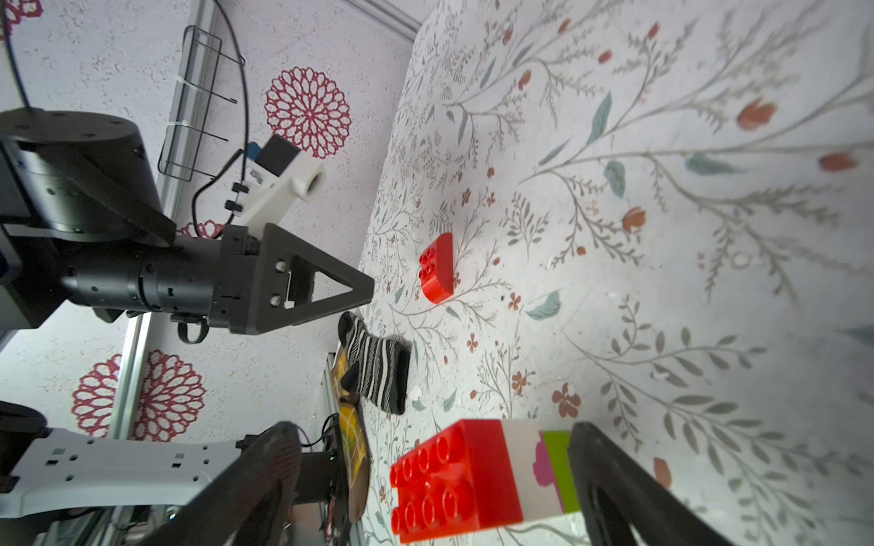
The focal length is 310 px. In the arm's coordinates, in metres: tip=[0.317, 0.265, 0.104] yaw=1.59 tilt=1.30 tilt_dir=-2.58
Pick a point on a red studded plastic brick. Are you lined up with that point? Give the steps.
Red studded plastic brick: at (453, 480)
Going straight down, the gripper lands at: (627, 445)
Error right in the picture ≈ -0.023 m
Error up in the picture ≈ -0.012 m
Picture right, in the arm's axes = (cos(yaw), sin(yaw)) = (cos(1.59), sin(1.59)) = (-0.019, 1.000)
Picture up, in the arm's axes = (-sin(yaw), cos(yaw)) = (-1.000, -0.019)
Move = error right · picture right + error up · picture up = -0.023 · (-0.019, 1.000) + (-0.012) · (-1.000, -0.019) = (0.012, -0.023) m
New position = tip + move = (0.317, 0.265) + (0.012, -0.023) = (0.329, 0.242) m
Length of the move = √(0.012² + (-0.023)²) = 0.026 m
Lined up (within 0.02 m)? 0.026 ≥ 0.02, so no
